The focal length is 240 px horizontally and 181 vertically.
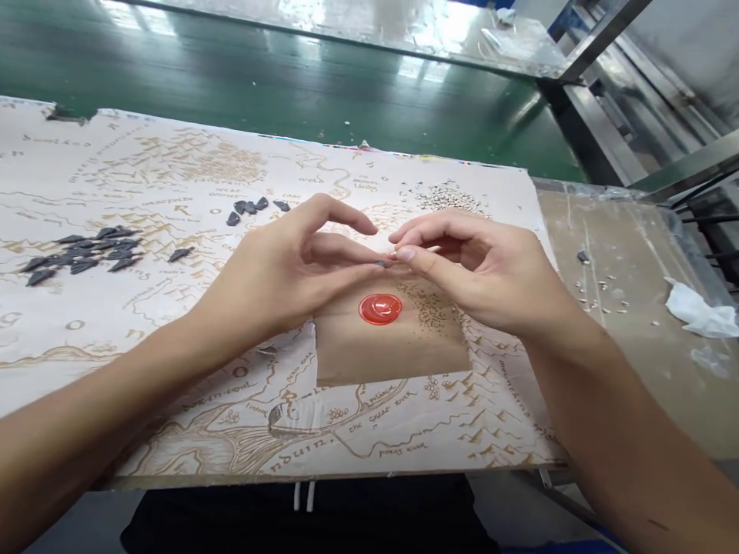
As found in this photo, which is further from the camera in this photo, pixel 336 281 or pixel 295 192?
pixel 295 192

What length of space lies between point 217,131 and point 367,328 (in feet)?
1.159

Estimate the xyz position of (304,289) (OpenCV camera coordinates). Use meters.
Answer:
(-0.042, 0.011, 0.153)

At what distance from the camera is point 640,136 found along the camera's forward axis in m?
0.459

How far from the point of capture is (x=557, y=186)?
1.185ft

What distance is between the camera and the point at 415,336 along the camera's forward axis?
0.223 metres

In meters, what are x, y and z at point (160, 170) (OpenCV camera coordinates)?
(-0.224, -0.151, 0.249)

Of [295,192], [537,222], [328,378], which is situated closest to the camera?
[328,378]

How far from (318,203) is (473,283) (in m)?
0.116

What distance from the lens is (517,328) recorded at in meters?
0.153

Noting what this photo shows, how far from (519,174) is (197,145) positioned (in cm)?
42.0

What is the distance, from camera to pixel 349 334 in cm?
21.2

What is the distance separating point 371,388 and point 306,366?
0.197 ft

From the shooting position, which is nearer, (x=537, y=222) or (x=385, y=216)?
(x=385, y=216)

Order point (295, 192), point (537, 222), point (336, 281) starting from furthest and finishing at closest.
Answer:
point (537, 222) > point (295, 192) > point (336, 281)

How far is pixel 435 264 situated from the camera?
16.5 cm

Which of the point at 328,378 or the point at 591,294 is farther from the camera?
the point at 591,294

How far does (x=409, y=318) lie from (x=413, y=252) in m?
0.094

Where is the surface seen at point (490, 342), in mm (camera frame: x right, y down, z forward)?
(119, 85, 241)

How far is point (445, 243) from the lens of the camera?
20.9cm

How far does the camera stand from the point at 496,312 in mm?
152

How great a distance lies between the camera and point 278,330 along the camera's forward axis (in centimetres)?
14.8

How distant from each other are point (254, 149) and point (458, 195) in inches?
10.24
